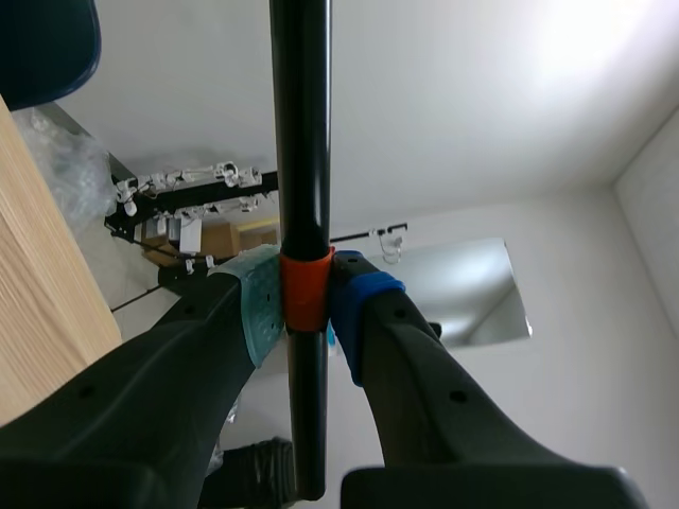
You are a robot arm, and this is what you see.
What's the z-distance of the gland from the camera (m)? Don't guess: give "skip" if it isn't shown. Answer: skip
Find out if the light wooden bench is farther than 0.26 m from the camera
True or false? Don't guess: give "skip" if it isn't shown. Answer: true
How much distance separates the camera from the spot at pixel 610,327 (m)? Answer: 2.11
